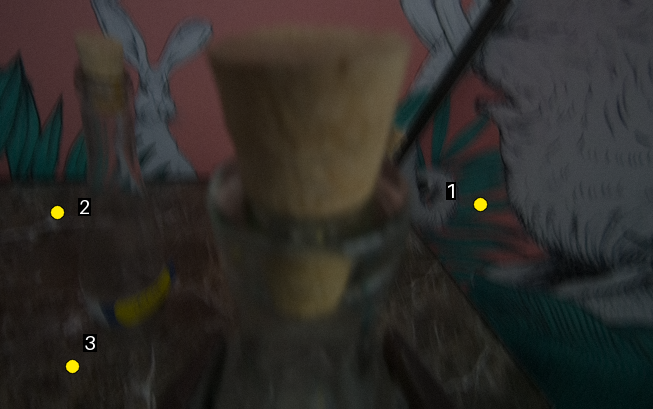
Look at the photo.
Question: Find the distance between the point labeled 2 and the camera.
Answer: 38.1 centimetres

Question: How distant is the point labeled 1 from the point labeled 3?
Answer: 79.6 centimetres

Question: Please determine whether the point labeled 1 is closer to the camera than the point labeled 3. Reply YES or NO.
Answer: NO

